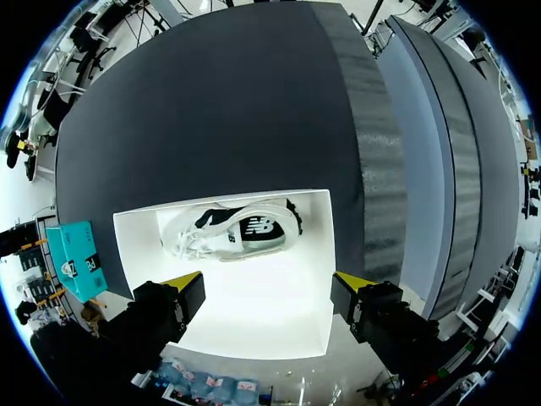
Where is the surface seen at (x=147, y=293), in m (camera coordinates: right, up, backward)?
(-0.057, -0.041, -0.062)

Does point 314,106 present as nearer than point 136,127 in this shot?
Yes

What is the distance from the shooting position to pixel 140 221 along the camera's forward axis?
1.063ft

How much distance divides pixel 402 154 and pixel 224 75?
46.4 centimetres

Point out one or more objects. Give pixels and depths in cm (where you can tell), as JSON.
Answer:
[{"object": "shoe", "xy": [232, 235], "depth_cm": 29.1}, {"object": "white box", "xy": [313, 279]}]

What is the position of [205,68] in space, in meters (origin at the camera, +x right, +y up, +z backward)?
(-0.163, 0.359, -0.335)

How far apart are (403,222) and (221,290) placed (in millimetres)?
467

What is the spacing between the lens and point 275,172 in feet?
1.152

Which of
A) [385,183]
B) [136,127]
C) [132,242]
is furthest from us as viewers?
[136,127]

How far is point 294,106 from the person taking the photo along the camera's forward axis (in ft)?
1.091

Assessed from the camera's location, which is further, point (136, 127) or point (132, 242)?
point (136, 127)

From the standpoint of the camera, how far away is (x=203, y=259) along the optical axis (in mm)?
301

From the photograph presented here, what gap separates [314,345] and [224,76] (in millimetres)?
626

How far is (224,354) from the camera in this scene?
0.862 ft

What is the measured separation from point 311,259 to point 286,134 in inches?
10.42

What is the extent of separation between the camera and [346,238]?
1.157 feet

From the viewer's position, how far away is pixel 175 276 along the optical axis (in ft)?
1.297

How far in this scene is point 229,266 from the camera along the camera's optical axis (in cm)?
37.7
